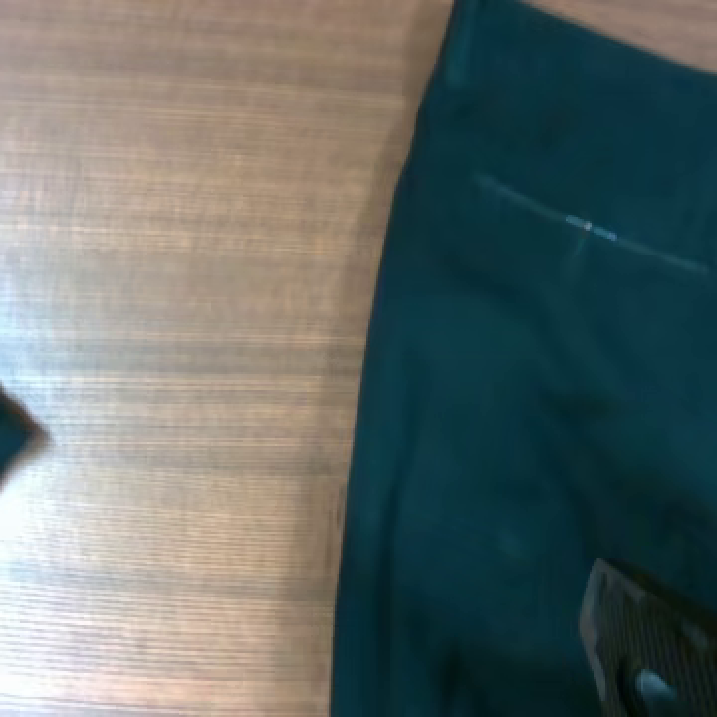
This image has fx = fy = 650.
**Distance the end effector must still advance to come level with the black cloth at pixel (636, 399)? Round it.**
Around 19 cm forward.

**how much to nudge the hand left or right for the black cloth at pixel (636, 399)
Round it.**
17 cm right to line up with the black cloth at pixel (636, 399).

